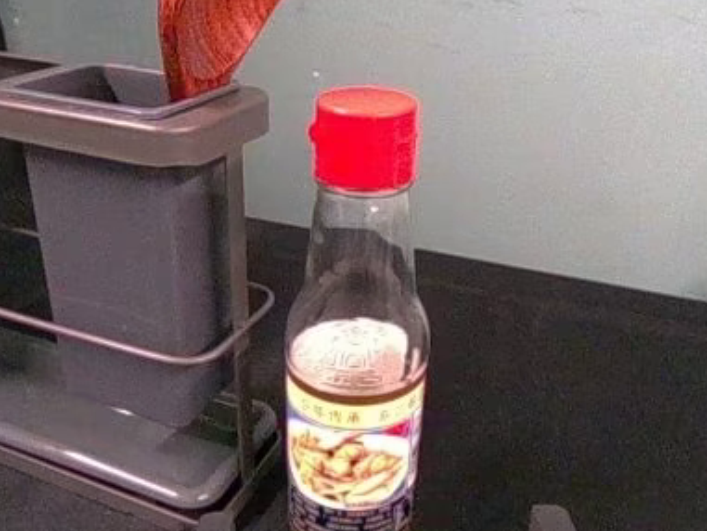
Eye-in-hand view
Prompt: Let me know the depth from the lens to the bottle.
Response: Its depth is about 9 inches.

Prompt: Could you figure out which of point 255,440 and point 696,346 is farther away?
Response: I think point 696,346.

